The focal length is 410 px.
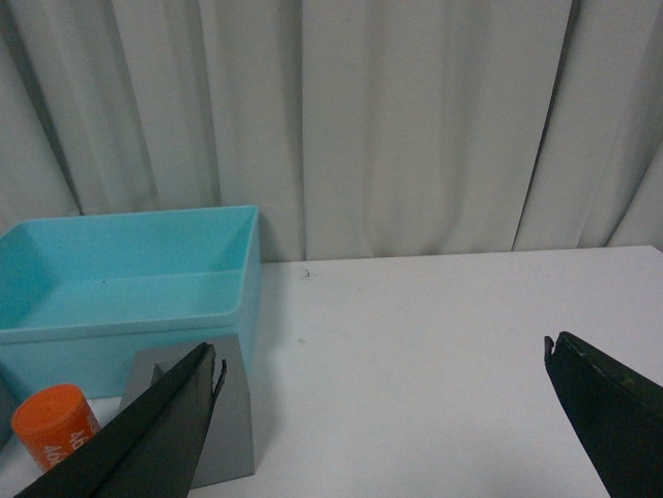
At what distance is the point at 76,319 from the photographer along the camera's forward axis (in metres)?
0.519

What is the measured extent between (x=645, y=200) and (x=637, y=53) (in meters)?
0.227

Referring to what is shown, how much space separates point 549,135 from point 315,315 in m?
0.379

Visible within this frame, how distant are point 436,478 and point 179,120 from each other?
0.468 metres

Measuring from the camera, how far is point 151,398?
0.255 feet

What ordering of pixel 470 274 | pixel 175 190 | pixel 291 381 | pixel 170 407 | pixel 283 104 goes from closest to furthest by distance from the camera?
pixel 170 407 < pixel 291 381 < pixel 283 104 < pixel 175 190 < pixel 470 274

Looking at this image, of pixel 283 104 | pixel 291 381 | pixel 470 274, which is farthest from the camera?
pixel 470 274

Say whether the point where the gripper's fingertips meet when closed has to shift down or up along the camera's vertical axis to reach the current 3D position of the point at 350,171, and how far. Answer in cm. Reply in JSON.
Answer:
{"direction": "up", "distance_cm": 13.0}

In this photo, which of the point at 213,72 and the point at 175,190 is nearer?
the point at 213,72

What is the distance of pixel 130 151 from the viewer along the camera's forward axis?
52.9 cm

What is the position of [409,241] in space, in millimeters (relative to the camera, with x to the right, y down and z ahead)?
(117, -19, 628)

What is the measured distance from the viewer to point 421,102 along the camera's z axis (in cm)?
51.1

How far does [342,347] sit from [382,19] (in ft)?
1.216

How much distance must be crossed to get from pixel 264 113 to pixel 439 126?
223 mm

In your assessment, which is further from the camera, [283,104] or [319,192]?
[319,192]

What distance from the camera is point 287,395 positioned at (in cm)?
41.5

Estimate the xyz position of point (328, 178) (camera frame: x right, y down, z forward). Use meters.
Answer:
(-0.005, -0.099, 0.544)

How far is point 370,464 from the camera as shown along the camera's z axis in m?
0.351

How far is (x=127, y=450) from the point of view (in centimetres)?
6.6

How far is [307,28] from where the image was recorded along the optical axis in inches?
17.43

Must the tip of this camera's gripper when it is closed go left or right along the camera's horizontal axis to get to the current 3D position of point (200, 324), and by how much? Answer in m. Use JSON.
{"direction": "left", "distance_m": 0.125}

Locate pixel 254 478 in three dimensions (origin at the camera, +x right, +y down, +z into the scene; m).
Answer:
(-0.065, 0.187, 0.341)

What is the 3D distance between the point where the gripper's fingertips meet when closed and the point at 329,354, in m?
0.374

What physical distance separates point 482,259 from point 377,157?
0.229m

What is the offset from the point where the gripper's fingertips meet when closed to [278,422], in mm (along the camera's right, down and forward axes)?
(-59, 136, 287)

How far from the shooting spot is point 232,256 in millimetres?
592

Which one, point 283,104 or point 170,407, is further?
point 283,104
